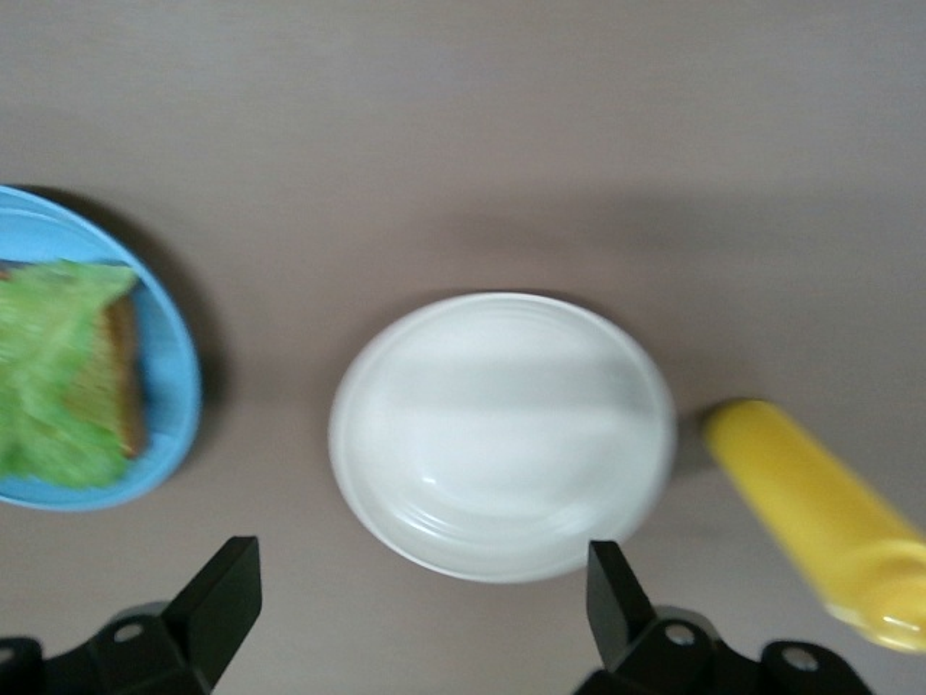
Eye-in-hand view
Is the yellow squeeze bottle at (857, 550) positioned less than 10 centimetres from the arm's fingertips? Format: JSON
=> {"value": false}
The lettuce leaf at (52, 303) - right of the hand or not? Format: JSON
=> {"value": false}
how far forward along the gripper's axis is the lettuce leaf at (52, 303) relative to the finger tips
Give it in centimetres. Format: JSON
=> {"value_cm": 13.3}
